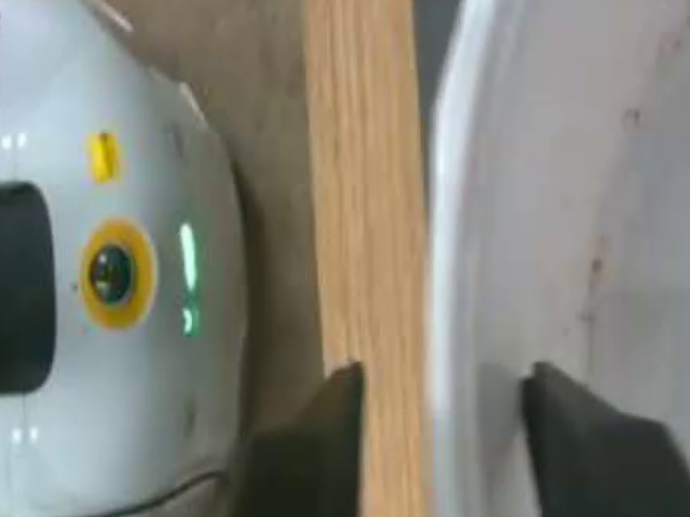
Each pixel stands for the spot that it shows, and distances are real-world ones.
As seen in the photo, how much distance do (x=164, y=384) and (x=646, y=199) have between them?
0.71 meters

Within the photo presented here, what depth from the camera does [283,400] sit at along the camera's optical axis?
1026 millimetres

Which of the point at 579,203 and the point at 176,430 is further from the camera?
the point at 176,430

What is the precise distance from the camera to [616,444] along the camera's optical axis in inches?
4.44

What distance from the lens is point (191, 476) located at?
34.54 inches

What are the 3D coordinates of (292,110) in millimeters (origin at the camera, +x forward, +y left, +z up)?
(1047, 68, 145)

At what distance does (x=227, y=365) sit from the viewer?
2.966 ft

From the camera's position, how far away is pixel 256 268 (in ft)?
3.44

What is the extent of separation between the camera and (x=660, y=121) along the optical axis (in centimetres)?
17.9

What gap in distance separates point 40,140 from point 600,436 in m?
0.83

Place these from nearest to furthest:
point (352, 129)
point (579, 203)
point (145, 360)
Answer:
1. point (579, 203)
2. point (352, 129)
3. point (145, 360)

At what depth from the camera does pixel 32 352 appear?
0.82 m

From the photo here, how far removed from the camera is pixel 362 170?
0.22m

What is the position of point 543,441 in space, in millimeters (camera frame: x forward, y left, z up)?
(125, -33, -23)

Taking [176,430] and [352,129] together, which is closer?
[352,129]

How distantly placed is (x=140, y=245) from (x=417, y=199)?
0.64m

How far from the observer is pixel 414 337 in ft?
0.70

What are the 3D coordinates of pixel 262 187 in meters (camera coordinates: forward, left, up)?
(1.051, 0.110, 0.068)

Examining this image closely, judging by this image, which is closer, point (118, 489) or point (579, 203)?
point (579, 203)

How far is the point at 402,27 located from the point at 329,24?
2.2 cm

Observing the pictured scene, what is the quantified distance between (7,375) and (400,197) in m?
0.72

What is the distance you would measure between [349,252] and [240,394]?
762 mm

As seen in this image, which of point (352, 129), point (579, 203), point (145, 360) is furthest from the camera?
point (145, 360)
